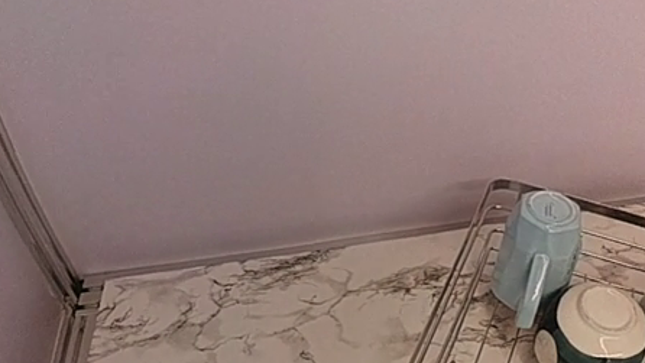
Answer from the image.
real length of the mug at <540, 250>: 13 cm
the mug at <540, 250> width across: 8 cm
the mug at <540, 250> depth estimate: 43 cm
